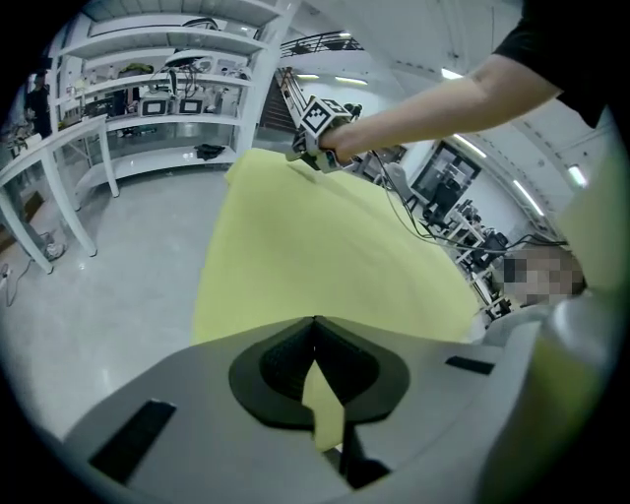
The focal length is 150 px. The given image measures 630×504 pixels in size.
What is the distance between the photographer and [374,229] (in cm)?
31.3

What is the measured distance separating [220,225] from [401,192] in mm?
1838

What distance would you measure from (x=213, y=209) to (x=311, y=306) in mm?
1306

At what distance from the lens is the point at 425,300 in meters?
0.216

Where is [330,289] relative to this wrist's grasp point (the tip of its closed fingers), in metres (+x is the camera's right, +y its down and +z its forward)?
(0.012, -0.003, 0.056)

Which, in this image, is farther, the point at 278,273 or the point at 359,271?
the point at 359,271

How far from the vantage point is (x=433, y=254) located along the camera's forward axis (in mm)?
370

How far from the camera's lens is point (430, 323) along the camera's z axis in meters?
0.185

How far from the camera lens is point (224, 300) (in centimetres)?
11.5

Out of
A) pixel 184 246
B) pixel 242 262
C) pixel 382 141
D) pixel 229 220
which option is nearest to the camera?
pixel 242 262

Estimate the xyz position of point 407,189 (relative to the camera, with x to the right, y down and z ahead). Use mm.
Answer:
(1069, -645, 1452)

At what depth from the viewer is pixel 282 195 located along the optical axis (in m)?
0.266

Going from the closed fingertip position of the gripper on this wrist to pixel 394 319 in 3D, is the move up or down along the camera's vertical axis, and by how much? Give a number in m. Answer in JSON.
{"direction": "down", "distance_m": 0.043}

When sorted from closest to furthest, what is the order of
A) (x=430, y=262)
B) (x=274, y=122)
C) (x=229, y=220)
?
(x=229, y=220) < (x=430, y=262) < (x=274, y=122)

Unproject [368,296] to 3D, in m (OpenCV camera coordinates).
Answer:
(0.072, 0.065, 0.179)

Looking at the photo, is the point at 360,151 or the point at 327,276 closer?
the point at 327,276

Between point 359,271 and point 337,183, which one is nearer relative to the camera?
point 359,271

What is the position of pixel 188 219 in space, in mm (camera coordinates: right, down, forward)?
(-939, -207, 921)

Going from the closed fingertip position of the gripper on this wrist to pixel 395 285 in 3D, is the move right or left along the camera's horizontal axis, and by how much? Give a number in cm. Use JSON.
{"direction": "right", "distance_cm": 12.2}

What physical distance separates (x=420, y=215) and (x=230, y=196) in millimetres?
4693

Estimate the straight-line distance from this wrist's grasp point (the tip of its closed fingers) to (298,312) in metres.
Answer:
0.034

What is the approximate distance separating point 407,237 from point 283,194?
0.335 m

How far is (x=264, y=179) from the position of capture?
0.935ft

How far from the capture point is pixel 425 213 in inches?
91.92

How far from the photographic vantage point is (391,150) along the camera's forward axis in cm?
337.6

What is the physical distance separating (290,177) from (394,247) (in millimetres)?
287

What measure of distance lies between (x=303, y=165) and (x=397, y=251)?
1.224 ft
